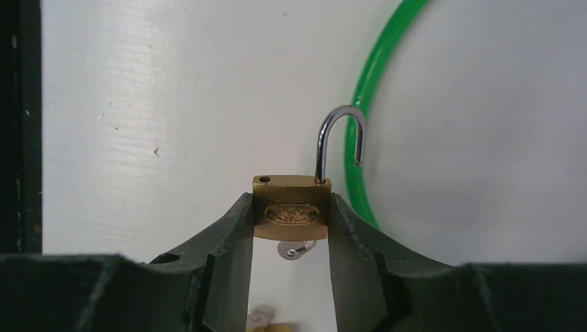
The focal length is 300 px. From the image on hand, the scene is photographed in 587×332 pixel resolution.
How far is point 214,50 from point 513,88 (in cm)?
20.1

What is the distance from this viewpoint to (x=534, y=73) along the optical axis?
201mm

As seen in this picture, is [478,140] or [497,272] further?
[478,140]

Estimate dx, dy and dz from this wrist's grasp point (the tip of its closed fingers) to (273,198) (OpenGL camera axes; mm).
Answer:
(-9, 2, 11)

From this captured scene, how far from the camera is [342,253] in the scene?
9.7 centimetres

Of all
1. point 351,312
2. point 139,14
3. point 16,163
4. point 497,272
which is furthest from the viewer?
point 16,163

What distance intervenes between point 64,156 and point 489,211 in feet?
0.994

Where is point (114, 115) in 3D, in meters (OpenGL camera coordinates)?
(-0.114, 0.032, -0.186)

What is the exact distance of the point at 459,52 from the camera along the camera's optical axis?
19.3 centimetres

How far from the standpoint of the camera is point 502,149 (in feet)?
0.702

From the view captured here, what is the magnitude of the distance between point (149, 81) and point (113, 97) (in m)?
0.025

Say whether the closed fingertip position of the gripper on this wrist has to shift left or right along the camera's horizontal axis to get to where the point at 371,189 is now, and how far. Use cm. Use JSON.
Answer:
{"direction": "right", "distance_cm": 5.6}

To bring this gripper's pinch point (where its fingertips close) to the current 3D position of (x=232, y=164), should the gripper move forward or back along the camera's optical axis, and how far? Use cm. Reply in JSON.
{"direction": "forward", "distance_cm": 5.1}

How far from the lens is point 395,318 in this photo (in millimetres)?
57

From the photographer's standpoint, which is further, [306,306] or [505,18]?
[306,306]

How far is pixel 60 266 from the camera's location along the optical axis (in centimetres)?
3.4

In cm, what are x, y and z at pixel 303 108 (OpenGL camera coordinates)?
(0.5, 3.8, -19.5)

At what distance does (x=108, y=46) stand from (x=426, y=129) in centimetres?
20.9

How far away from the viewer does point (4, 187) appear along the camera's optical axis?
7.65 inches

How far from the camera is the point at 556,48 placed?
19.8cm

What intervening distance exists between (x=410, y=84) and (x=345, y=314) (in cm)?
15.6

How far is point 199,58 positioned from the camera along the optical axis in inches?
7.14

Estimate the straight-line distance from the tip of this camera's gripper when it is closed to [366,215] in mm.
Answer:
82

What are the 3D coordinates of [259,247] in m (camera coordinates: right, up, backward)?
(-0.027, -0.059, -0.218)

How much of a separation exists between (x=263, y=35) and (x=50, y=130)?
146 millimetres

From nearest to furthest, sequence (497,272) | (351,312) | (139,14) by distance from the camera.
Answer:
1. (497,272)
2. (351,312)
3. (139,14)

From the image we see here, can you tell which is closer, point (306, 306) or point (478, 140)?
point (478, 140)
